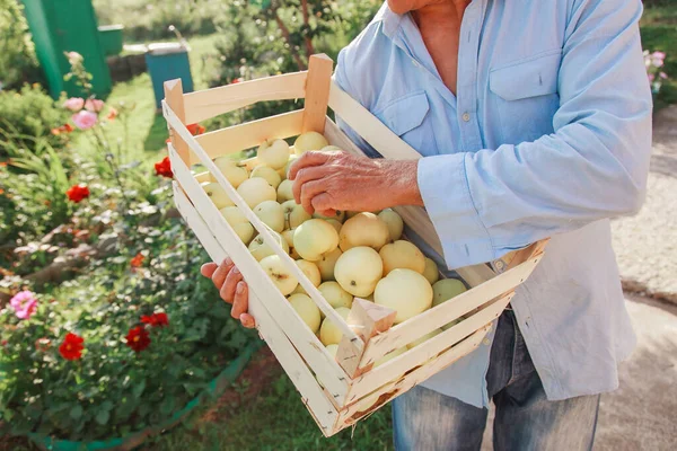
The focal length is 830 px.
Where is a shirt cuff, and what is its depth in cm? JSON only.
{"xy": [454, 210], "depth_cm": 99.9}
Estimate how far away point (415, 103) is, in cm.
116.4
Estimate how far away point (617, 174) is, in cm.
94.9
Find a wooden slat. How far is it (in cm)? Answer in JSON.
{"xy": [262, 283], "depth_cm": 99.9}
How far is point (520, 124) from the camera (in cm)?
108.3
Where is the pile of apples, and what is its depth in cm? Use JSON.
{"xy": [328, 245], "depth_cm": 110.4}
